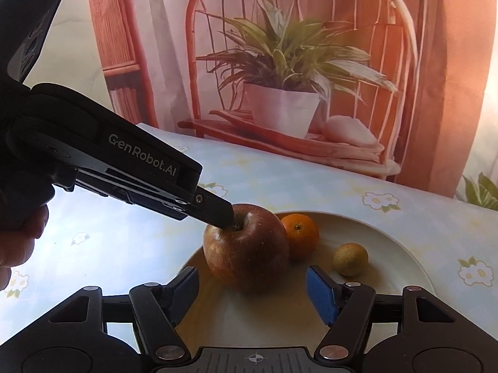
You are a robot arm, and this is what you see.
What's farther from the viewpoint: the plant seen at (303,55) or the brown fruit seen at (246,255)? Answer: The plant
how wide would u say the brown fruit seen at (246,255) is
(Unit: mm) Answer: Roughly 59 mm
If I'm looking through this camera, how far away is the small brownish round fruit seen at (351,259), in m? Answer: Roughly 0.203 m
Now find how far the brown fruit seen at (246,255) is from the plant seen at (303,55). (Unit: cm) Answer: Roughly 33.5 cm
